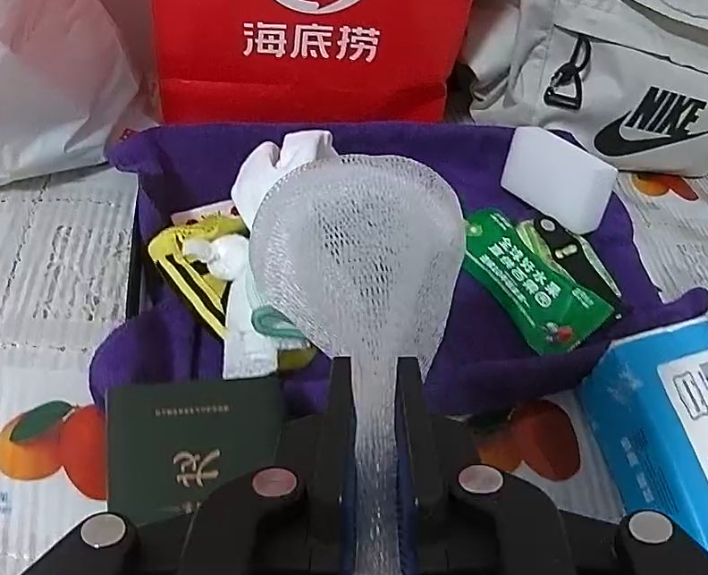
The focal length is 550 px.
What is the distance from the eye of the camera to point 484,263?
0.351m

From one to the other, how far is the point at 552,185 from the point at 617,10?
0.167m

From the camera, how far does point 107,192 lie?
14.25 inches

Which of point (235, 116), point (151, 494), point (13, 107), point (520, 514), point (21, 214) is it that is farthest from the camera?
point (235, 116)

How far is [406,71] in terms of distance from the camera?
1.260ft

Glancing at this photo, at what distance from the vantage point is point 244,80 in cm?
37.7

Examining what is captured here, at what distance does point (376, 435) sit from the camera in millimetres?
116

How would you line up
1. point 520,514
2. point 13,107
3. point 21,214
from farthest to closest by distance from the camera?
1. point 21,214
2. point 13,107
3. point 520,514

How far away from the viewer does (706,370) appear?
10.52 inches

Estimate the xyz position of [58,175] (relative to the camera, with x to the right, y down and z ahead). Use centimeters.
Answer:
(-22.3, -7.9, 36.4)

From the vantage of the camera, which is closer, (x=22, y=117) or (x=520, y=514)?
(x=520, y=514)

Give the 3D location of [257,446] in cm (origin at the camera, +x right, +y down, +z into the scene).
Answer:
(-3.8, 6.4, 21.2)

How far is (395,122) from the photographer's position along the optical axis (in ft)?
1.306

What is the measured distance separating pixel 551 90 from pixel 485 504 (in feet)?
1.333

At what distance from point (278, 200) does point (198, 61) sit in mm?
274

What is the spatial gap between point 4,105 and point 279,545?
0.327 metres

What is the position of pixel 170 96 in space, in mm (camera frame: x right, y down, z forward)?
(-141, -142, 382)

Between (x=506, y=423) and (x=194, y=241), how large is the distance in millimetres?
203

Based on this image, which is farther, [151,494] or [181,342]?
[181,342]

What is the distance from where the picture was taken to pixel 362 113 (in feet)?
1.338

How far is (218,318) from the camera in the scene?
28.7 cm

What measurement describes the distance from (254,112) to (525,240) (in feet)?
0.727

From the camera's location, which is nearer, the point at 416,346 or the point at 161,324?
the point at 416,346
